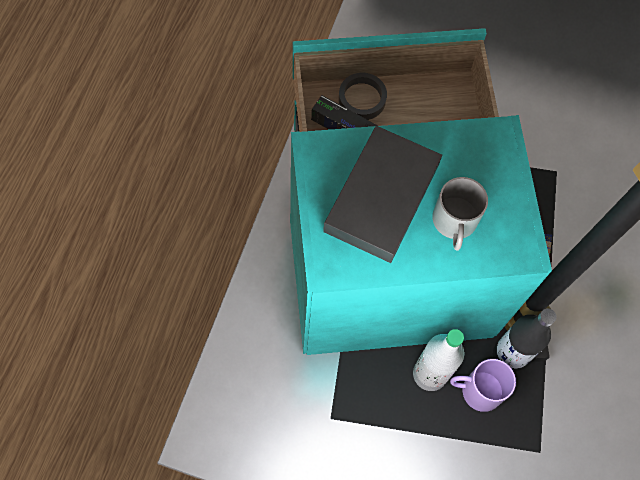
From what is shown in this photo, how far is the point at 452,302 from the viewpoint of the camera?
5.331 feet

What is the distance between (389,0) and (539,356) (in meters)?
0.99

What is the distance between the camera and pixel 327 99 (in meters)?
1.73

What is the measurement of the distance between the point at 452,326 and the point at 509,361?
0.15 m

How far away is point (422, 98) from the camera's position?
179.1cm

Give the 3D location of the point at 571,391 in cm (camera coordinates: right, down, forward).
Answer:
(54.4, 32.8, 188.0)

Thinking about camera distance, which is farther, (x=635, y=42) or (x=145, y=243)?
(x=145, y=243)

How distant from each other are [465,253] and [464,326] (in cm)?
32.0

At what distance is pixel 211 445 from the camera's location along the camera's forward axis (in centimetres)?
181.1

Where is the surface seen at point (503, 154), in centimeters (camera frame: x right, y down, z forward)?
(33.7, -15.7, 159.7)

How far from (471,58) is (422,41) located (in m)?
0.13

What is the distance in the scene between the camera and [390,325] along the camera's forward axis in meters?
1.73

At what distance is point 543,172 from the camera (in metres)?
2.07

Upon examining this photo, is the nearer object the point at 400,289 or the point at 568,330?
the point at 400,289

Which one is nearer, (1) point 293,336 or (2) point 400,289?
(2) point 400,289

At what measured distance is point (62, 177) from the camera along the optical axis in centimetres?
283.2

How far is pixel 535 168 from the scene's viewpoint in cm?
207.4

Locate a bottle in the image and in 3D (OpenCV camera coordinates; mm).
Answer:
(439, 360), at (231, 232, 1677)
